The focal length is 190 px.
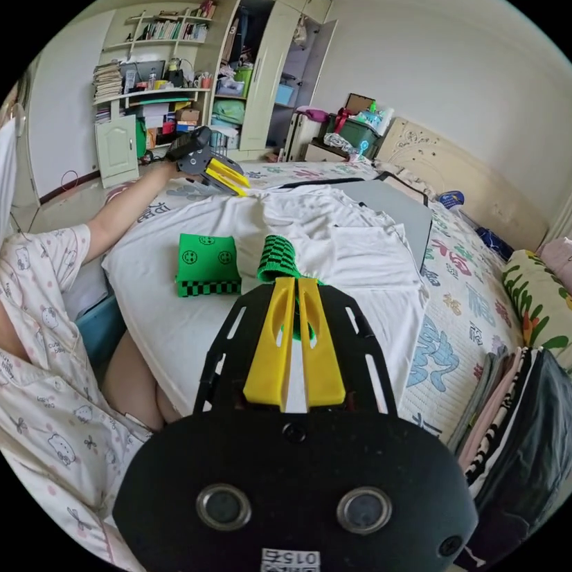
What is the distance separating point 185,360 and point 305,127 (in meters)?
3.369

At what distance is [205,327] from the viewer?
1.071 feet

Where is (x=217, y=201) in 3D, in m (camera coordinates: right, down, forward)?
(-0.246, -0.294, 0.629)

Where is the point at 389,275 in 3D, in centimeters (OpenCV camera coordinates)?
(30.8, -3.0, 52.9)

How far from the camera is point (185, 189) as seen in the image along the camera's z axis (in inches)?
27.01

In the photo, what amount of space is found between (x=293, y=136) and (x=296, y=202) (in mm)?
2857

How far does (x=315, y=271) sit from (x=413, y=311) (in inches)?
11.50

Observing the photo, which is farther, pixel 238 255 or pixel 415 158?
pixel 415 158

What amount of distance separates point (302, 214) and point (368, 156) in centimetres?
256.6

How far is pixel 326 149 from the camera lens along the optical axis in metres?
2.237

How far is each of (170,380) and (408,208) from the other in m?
1.599

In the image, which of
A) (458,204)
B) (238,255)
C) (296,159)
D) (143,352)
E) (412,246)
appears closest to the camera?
(143,352)

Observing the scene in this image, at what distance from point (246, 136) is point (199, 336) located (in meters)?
3.688

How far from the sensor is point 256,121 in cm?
265.0

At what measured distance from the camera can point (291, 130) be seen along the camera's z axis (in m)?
2.637

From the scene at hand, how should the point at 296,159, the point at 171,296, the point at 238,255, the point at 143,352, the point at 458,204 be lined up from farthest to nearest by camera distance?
the point at 296,159, the point at 458,204, the point at 238,255, the point at 171,296, the point at 143,352

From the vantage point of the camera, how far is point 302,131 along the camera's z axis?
2.460m

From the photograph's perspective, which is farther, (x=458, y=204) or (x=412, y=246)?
(x=458, y=204)

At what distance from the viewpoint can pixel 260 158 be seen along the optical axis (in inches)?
128.45

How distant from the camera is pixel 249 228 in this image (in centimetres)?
54.9

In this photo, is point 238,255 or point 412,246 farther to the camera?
point 412,246

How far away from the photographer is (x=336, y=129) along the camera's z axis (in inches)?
87.68

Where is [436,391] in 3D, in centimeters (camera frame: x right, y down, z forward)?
(34.1, 24.5, 32.4)
